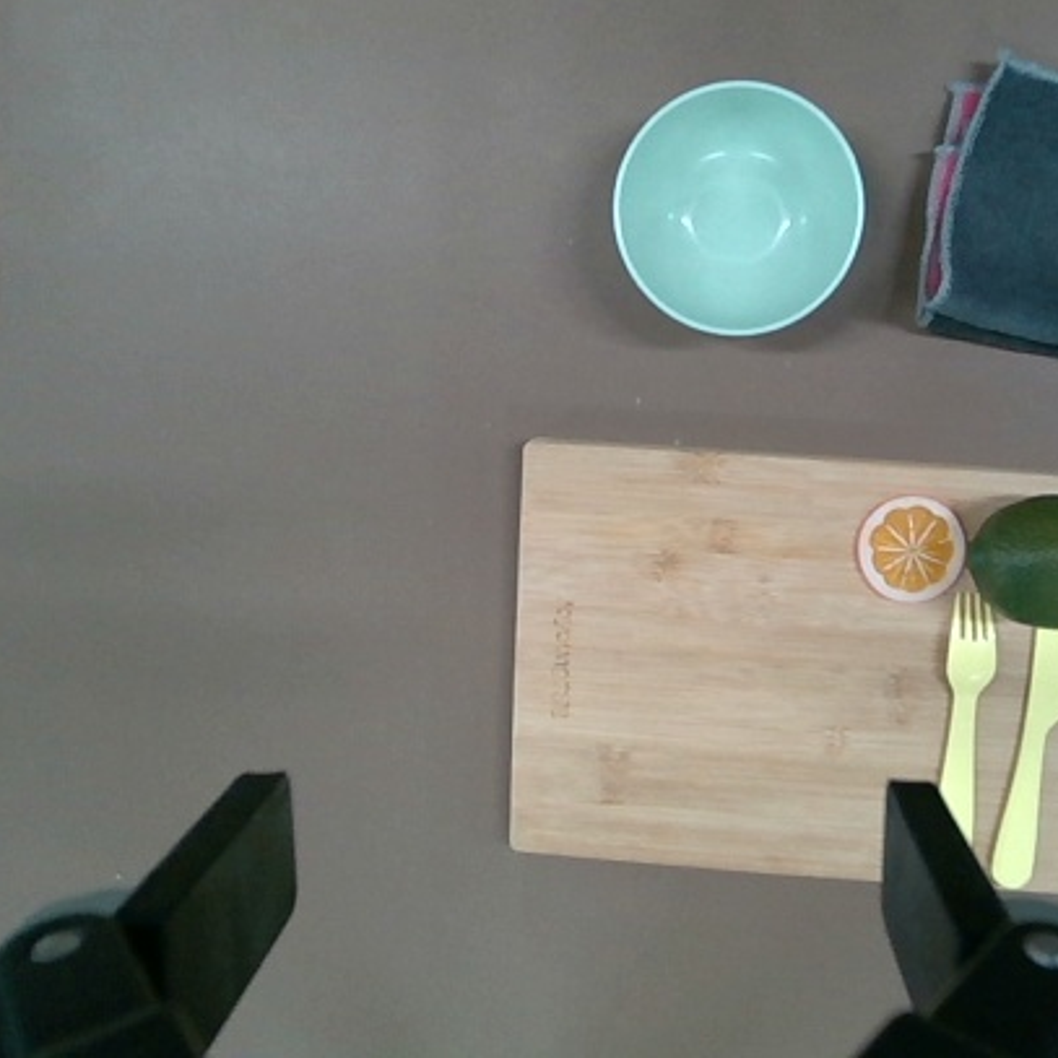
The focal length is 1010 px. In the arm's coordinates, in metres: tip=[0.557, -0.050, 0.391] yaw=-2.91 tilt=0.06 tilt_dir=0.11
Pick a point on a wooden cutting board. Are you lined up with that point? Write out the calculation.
Wooden cutting board: pixel (684, 658)
Spot straight below the gripper: (681, 473)
Offset right in the image ≈ 0.000 m
Offset up in the image ≈ -0.103 m
Image right, in the arm's axes = (cos(yaw), sin(yaw)) = (cos(-2.91), sin(-2.91)) = (-0.973, -0.230)
Image up, in the arm's axes = (-sin(yaw), cos(yaw)) = (0.230, -0.973)
Move = offset right × image right + offset up × image up = 0.000 × (-0.973, -0.230) + (-0.103) × (0.230, -0.973) = (-0.024, 0.100) m
Goal = tip + move = (0.557, -0.050) + (-0.024, 0.100) = (0.533, 0.050) m
Length of the move = √((-0.024)² + 0.100²) = 0.103 m
Lined up (within 0.02 m)? 0.103 ≥ 0.02, so no
